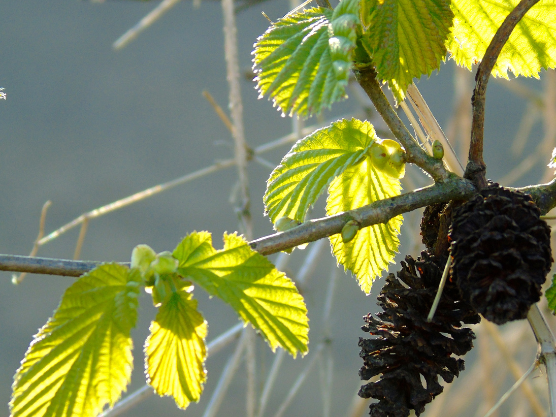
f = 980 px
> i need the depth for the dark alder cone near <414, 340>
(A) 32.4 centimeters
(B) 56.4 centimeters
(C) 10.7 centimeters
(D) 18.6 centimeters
C
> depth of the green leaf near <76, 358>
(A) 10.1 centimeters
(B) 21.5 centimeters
A
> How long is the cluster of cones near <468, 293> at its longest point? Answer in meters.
0.029 meters.
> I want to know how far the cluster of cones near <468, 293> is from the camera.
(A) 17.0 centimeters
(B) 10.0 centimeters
B
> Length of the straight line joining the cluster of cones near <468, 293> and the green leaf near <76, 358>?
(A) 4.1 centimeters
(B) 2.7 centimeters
A
